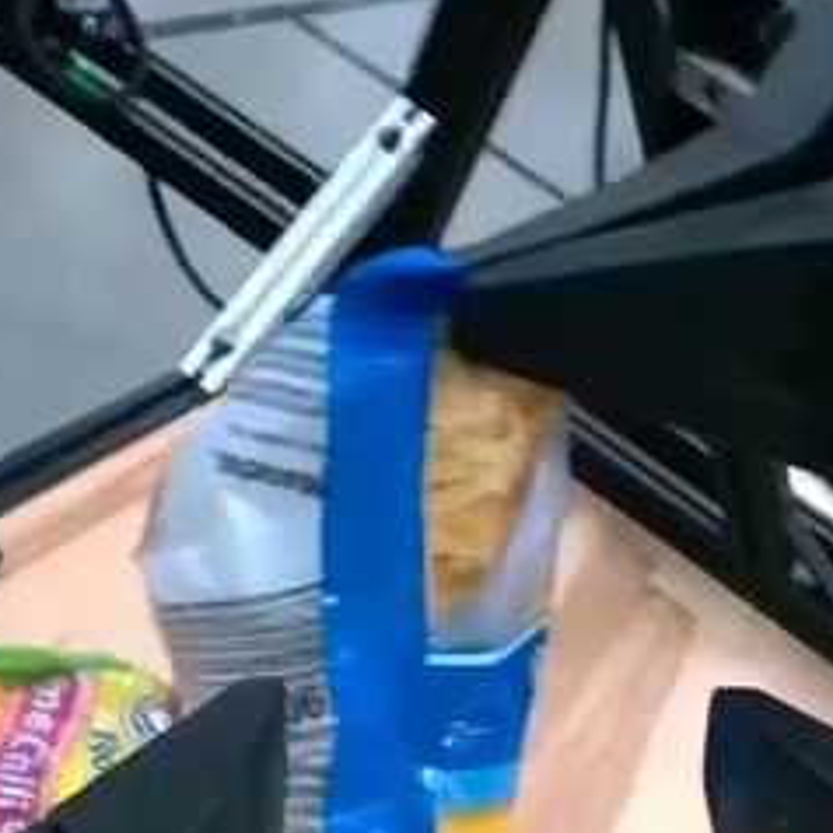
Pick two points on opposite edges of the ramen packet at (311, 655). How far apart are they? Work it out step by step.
True size ≈ 5.3 cm
Edge pixels: (163, 631), (533, 692)
Apparent size = √((533 - 163)² + (692 - 631)²) = 375 px
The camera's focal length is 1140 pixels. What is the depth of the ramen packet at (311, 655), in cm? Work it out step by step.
Depth = focal length · true size / apparent size = 1140 · 5.3 / 375 = 16.1 cm
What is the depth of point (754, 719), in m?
0.09
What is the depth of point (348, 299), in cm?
15.1
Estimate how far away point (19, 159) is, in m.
2.11
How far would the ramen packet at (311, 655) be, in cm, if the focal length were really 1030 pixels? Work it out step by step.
Depth = focal length · true size / apparent size = 1030 · 5.3 / 375 = 14.6 cm
